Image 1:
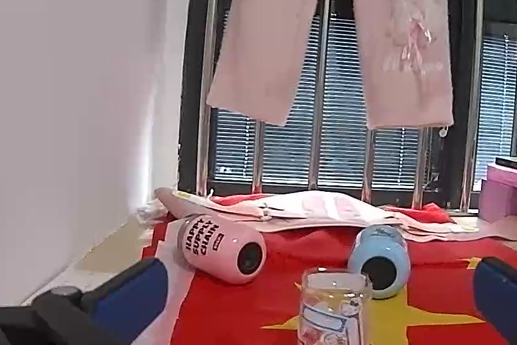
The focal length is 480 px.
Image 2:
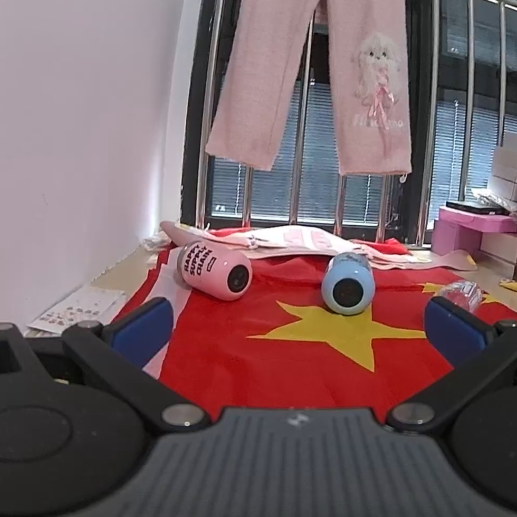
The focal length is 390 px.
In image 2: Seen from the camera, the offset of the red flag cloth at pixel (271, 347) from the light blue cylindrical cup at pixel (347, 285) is 10.6 centimetres to the left, 5.4 centimetres down and 11.9 centimetres back.
